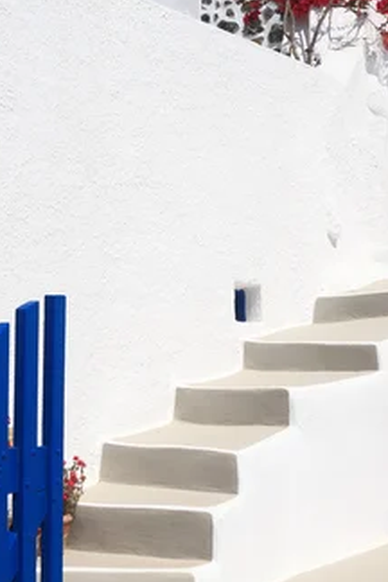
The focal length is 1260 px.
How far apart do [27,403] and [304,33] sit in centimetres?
822

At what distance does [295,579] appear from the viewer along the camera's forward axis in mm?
6580

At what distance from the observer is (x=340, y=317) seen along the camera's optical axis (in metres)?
9.04

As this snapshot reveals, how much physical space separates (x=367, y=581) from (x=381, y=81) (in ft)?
20.8

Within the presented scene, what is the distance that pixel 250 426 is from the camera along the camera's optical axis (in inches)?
281

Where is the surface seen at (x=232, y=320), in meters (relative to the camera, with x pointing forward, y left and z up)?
(8.29, -0.26, -0.20)

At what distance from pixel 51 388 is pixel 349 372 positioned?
155 inches

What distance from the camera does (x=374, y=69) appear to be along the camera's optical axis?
38.2 feet

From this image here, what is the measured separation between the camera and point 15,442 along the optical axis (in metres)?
3.73

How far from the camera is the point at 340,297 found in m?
9.07

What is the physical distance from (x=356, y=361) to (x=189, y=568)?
224 centimetres

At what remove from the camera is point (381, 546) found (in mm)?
7192

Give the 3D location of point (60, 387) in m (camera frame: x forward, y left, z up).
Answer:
(3.91, 0.42, -0.30)

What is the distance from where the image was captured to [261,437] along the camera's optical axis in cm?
680

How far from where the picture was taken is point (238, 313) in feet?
28.6

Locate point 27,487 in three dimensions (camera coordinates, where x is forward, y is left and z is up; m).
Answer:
(3.74, 0.50, -0.59)
